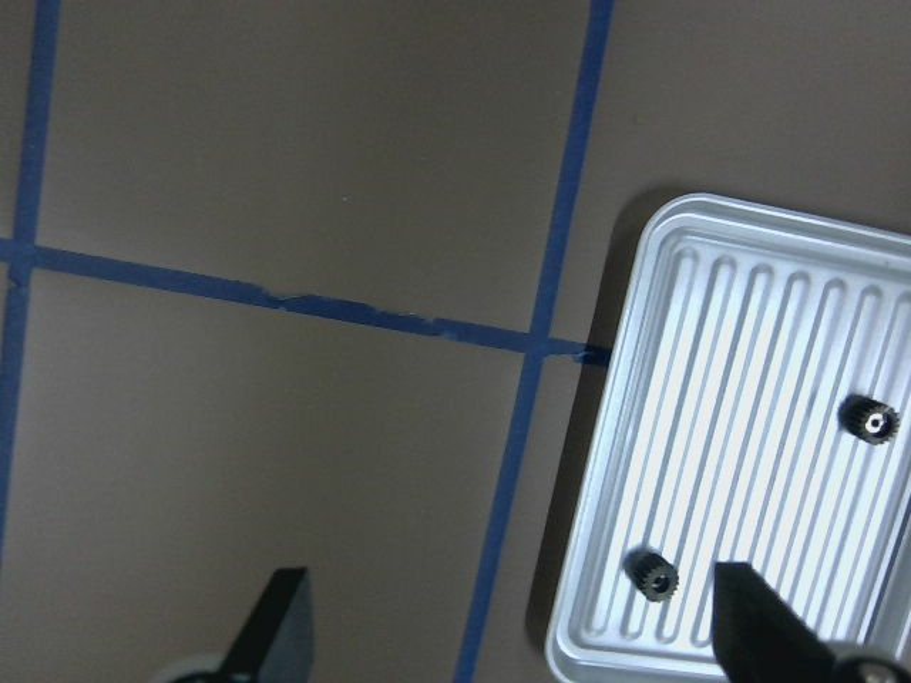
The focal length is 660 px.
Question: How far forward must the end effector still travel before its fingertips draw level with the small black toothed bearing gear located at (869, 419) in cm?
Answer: 17.7 cm.

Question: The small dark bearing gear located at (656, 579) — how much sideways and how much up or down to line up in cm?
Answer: Right by 9.1 cm, then down by 8.7 cm.

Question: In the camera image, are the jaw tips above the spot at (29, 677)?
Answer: Yes.

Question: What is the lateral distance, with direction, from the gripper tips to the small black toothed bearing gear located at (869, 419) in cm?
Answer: Right by 19.6 cm.

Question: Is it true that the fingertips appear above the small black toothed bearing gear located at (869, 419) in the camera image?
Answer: No.

